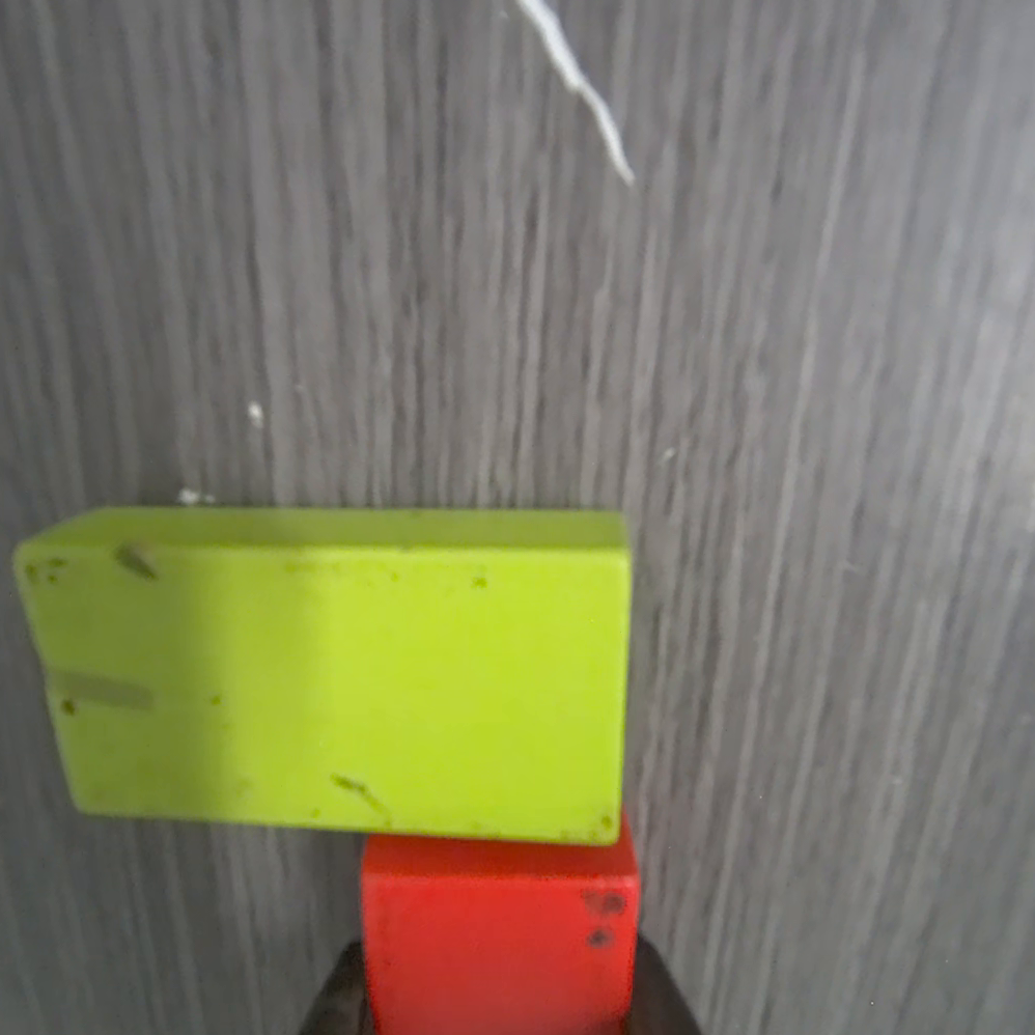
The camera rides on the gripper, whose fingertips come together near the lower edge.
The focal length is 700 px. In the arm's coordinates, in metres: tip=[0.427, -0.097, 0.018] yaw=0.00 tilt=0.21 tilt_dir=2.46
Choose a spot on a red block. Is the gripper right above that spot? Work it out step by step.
Red block: pixel (498, 995)
Spot straight below the gripper: (486, 986)
Error right in the picture ≈ 0.004 m
Error up in the picture ≈ 0.015 m
Picture right, in the arm's axes = (cos(yaw), sin(yaw)) = (cos(0.00), sin(0.00)) = (1.000, 0.000)
Picture up, in the arm's axes = (-sin(yaw), cos(yaw)) = (0.000, 1.000)
Move = error right · picture right + error up · picture up = 0.004 · (1.000, 0.000) + 0.015 · (0.000, 1.000) = (0.004, 0.015) m
Goal = tip + move = (0.427, -0.097) + (0.004, 0.015) = (0.431, -0.082) m
Distance to move = √(0.004² + 0.015²) = 0.016 m
Lined up (within 0.02 m)? 0.016 < 0.02, so yes
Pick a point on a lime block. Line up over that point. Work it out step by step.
Lime block: pixel (334, 672)
Spot straight below the gripper: (486, 986)
Error right in the picture ≈ -0.012 m
Error up in the picture ≈ 0.051 m
Picture right, in the arm's axes = (cos(yaw), sin(yaw)) = (cos(0.00), sin(0.00)) = (1.000, 0.000)
Picture up, in the arm's axes = (-sin(yaw), cos(yaw)) = (0.000, 1.000)
Move = error right · picture right + error up · picture up = -0.012 · (1.000, 0.000) + 0.051 · (0.000, 1.000) = (-0.012, 0.051) m
Goal = tip + move = (0.427, -0.097) + (-0.012, 0.051) = (0.415, -0.046) m
Distance to move = √((-0.012)² + 0.051²) = 0.052 m
Lined up to begin with (within 0.02 m)? 0.052 ≥ 0.02, so no
